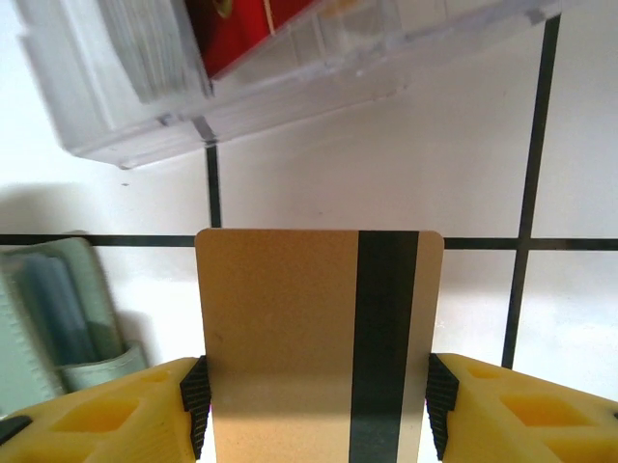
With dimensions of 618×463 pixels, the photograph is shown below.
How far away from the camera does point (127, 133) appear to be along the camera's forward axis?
120mm

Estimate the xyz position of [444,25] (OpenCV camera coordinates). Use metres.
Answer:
(0.039, -0.060, 0.107)

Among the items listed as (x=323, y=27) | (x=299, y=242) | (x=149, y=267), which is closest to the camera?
(x=299, y=242)

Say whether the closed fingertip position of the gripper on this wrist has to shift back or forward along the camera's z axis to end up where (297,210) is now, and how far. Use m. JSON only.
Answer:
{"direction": "forward", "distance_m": 0.030}

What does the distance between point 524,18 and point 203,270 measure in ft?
0.362

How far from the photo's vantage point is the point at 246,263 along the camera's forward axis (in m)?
0.078

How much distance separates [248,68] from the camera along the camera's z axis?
113 millimetres

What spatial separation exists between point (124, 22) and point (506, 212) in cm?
13.0

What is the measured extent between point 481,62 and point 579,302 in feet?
0.277

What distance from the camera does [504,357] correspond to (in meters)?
0.132

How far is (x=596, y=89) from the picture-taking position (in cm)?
10.9

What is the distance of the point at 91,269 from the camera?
0.131 metres

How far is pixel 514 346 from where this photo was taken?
13.1 centimetres

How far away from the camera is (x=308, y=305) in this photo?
0.080 metres

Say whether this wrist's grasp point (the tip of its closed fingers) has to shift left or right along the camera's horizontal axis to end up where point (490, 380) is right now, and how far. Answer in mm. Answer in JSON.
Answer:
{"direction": "right", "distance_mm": 33}

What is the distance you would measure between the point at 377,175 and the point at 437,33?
4.3 cm

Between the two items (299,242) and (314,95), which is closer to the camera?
(299,242)

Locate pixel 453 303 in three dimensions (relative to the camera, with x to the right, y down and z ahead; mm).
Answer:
(49, 23, 128)

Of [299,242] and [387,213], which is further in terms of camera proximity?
[387,213]

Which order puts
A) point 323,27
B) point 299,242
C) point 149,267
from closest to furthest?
point 299,242
point 323,27
point 149,267

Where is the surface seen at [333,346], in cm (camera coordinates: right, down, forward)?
(0.5, 2.4, 8.4)

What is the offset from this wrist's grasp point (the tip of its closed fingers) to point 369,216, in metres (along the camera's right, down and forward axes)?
(0.017, -0.041, 0.029)

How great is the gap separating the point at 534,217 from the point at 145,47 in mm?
131

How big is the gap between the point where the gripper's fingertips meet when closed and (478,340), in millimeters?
68

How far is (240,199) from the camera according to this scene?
0.123 metres

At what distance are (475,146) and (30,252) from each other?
15.1cm

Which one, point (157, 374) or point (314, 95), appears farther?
point (314, 95)
